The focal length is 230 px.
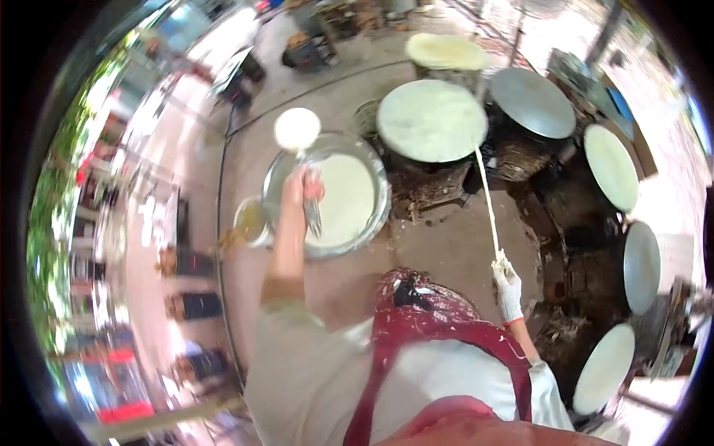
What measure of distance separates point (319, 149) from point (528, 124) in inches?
34.00

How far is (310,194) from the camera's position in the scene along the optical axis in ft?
1.24

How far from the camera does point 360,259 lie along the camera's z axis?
1.46 m

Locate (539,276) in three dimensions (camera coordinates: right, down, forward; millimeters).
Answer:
(1120, 264, 1221)

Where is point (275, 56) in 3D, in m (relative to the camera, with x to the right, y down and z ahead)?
(-1.061, -1.974, 1.731)

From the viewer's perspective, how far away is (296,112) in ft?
1.56

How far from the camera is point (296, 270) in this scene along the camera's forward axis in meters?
0.39

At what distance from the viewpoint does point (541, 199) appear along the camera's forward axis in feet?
3.41

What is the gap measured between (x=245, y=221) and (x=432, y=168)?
0.91m

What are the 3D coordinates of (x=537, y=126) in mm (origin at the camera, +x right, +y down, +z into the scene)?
(650, -438, 648)

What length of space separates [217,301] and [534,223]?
249.3 cm

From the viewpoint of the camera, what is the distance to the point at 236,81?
2030mm

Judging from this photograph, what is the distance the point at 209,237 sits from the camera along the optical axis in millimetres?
1774

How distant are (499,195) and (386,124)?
1.08m

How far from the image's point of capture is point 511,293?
442 mm

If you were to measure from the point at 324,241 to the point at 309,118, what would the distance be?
1.687 feet

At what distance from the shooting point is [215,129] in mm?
1934

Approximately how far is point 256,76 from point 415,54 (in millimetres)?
2029
